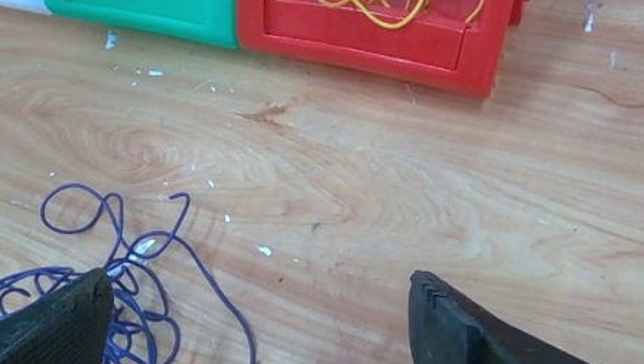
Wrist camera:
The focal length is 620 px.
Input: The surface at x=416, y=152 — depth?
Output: 28.7 cm.
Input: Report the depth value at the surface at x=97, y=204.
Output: 31.6 cm.
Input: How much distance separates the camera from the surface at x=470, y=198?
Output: 27.3 cm.
